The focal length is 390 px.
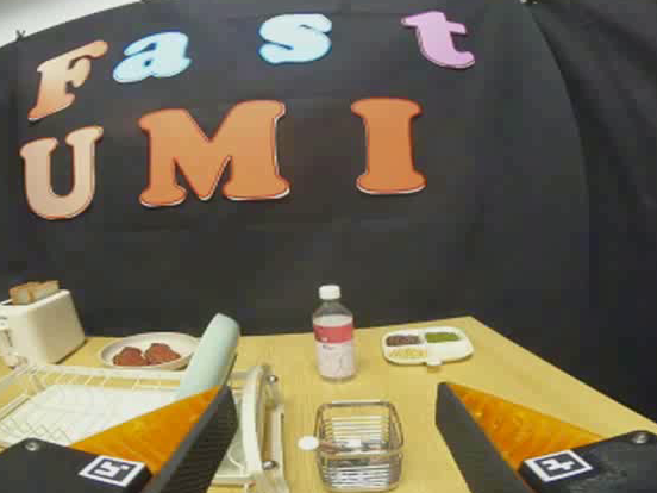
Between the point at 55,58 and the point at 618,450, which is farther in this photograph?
the point at 55,58

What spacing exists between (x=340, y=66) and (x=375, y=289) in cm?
59.1

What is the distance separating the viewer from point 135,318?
836 millimetres

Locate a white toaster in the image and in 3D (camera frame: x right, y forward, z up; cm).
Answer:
(32, 326), at (-55.9, 56.7, -17.0)

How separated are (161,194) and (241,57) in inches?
16.03

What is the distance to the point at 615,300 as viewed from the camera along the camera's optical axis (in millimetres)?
777

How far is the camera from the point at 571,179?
82.0 cm

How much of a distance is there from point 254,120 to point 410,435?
745 millimetres

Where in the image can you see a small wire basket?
[358,445]

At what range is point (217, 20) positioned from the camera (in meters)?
0.78

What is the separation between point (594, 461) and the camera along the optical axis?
0.06 metres

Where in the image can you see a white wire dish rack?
(51, 403)

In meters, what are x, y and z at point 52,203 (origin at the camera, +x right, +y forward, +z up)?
(-0.688, 0.796, 0.132)

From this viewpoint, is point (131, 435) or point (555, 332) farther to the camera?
point (555, 332)

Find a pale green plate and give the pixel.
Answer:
[210,356]

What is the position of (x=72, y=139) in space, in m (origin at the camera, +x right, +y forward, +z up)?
(-0.631, 0.781, 0.310)

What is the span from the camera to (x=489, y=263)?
87.2cm

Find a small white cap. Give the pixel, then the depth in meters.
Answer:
(330, 293), 0.564 meters

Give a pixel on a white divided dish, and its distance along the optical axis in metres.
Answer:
(427, 344), 0.668 metres

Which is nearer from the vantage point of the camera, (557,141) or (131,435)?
(131,435)

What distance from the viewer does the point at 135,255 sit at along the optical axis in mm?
821

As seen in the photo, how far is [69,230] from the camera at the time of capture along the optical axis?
806 millimetres

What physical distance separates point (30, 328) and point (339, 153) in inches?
29.88
